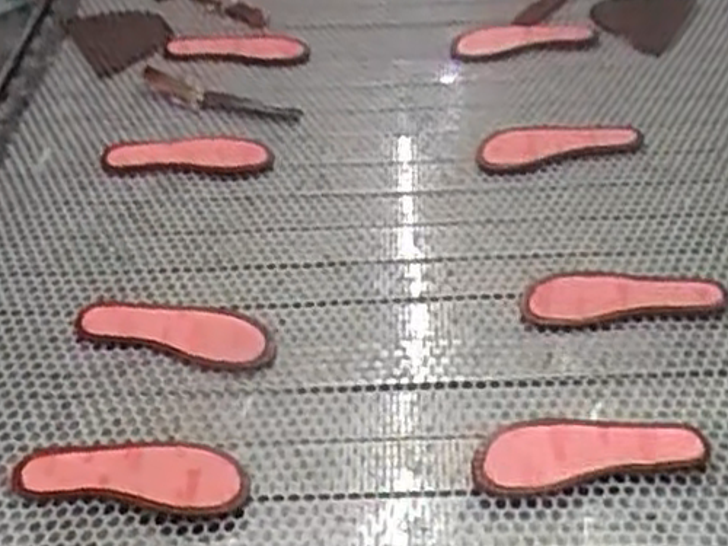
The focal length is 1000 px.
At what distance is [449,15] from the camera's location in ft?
4.982

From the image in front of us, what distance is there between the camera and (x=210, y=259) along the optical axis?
1212mm

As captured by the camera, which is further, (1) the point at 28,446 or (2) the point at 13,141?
(2) the point at 13,141

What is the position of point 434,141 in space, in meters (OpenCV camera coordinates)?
(0.096, -0.177, 1.353)

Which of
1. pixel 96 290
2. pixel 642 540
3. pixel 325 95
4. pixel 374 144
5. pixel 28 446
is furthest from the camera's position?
pixel 325 95

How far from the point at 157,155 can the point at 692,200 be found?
27.31 inches

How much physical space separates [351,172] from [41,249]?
0.401 m

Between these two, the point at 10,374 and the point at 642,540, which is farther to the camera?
the point at 10,374

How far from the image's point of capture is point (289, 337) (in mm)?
1102

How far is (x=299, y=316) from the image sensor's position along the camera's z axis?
3.697 ft

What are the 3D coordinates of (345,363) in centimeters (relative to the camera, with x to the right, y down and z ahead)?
(-1.9, 9.6, 107.0)

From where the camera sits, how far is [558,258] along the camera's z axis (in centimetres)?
113.2

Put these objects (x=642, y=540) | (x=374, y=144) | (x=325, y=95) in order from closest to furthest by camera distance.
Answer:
1. (x=642, y=540)
2. (x=374, y=144)
3. (x=325, y=95)

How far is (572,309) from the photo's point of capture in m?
1.067

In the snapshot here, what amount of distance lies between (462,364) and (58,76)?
87.4 centimetres

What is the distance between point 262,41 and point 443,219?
0.564 metres

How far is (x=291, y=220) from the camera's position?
125.6 centimetres

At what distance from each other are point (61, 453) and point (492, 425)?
1.386ft

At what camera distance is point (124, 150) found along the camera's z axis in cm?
138.2

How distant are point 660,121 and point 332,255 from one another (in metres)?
0.473

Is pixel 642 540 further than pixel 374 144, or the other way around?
pixel 374 144

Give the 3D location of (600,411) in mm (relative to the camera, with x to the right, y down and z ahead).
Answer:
(240, 140, 1004)

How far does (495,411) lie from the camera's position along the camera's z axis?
100.8cm
